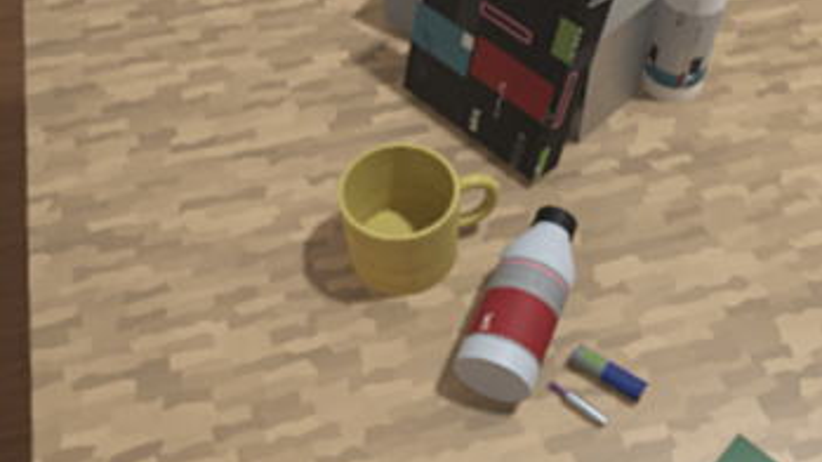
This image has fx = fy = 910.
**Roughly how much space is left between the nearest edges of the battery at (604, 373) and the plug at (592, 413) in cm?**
1.6

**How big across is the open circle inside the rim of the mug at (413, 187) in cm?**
7.2

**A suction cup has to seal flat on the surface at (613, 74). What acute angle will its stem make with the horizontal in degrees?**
0

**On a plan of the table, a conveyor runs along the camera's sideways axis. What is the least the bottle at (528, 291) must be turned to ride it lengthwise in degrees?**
67

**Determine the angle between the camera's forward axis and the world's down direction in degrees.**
35

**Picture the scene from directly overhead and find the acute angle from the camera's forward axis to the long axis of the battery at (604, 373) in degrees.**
50

